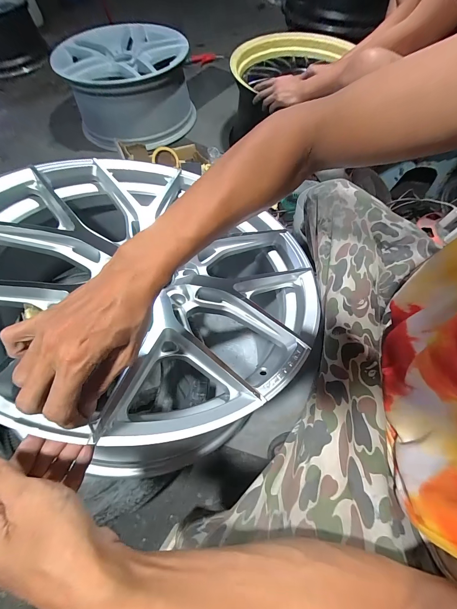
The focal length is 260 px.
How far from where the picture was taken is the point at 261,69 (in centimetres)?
99.6

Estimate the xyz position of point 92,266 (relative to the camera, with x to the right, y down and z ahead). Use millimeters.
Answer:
(-238, -66, 460)

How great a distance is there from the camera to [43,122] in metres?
1.24

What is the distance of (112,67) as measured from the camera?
1.01 meters

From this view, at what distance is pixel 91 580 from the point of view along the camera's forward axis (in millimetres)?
160

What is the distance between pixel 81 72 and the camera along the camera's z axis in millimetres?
975

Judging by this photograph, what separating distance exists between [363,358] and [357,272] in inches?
5.88

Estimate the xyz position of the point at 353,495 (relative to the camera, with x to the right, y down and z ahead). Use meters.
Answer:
(0.129, 0.198, 0.272)

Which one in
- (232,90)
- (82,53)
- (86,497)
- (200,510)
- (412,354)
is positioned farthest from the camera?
(232,90)

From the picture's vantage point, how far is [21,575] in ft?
0.53

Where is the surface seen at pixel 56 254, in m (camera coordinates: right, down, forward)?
(-0.294, -0.085, 0.448)

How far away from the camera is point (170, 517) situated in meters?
0.56

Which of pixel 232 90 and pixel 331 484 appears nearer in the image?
pixel 331 484

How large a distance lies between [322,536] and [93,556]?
0.657 feet

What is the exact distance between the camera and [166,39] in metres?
1.08

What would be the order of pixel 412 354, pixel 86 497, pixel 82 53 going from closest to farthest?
pixel 412 354 < pixel 86 497 < pixel 82 53

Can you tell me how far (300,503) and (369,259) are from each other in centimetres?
36.9

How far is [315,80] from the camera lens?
0.74 metres

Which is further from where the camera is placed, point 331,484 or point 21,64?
point 21,64

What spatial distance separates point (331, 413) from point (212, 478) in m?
0.41

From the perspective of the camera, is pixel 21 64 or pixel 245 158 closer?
pixel 245 158

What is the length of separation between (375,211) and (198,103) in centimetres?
135.6

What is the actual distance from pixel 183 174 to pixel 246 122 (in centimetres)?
80.5
